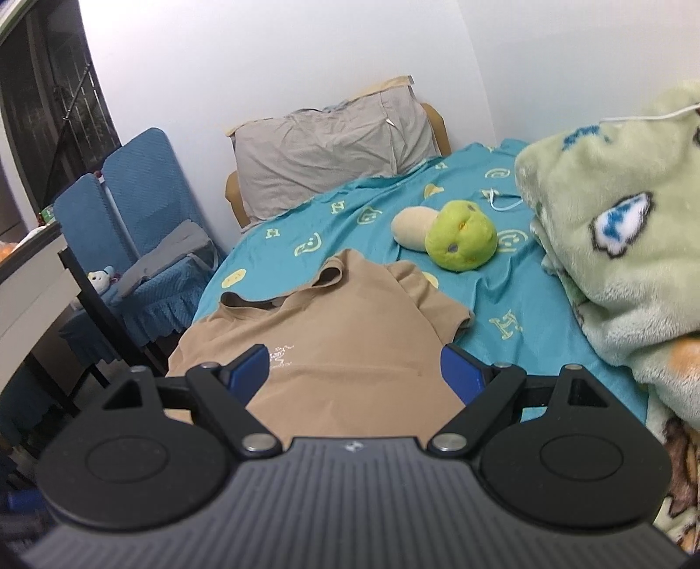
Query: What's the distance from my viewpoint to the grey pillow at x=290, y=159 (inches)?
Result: 38.8 inches
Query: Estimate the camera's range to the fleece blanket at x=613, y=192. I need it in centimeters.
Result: 23.6 centimeters
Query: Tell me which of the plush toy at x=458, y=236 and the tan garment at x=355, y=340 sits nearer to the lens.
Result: the tan garment
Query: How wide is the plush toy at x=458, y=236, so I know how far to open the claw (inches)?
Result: 3.8 inches
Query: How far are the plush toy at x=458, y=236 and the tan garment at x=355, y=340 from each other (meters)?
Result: 0.225 meters
